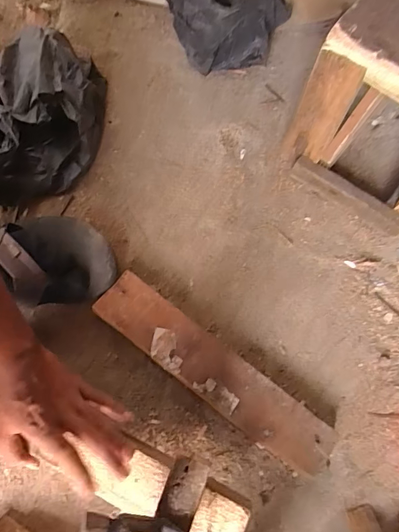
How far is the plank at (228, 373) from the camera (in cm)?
46.7
